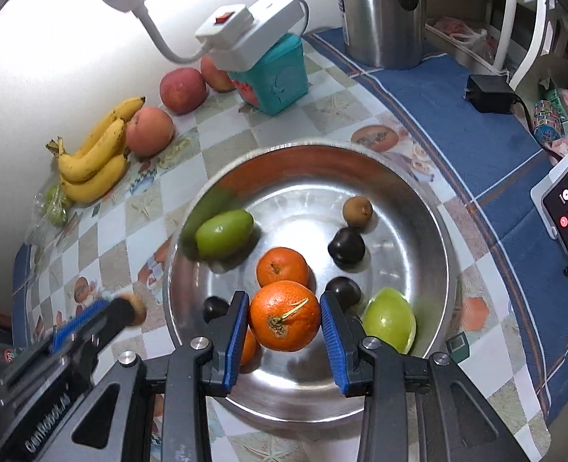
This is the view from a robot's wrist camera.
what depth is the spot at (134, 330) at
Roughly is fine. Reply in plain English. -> The distance between the lens and the spot at (134, 330) is 22 centimeters.
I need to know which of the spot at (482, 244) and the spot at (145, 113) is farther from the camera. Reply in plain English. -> Of the spot at (482, 244) and the spot at (145, 113), the one farther from the camera is the spot at (145, 113).
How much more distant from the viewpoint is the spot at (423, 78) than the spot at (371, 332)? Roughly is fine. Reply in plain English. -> The depth gap between the spot at (371, 332) and the farther spot at (423, 78) is 10 centimeters.
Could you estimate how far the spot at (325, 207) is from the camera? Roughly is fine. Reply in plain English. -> The spot at (325, 207) sits 21 centimeters from the camera.
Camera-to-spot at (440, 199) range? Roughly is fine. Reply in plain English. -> The spot at (440, 199) lies at roughly 19 centimeters from the camera.
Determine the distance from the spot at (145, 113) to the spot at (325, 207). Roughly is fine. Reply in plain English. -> The 3D distance between the spot at (145, 113) and the spot at (325, 207) comes to 27 centimeters.
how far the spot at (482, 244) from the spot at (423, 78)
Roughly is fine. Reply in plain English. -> The real-world distance between the spot at (482, 244) and the spot at (423, 78) is approximately 24 centimeters.
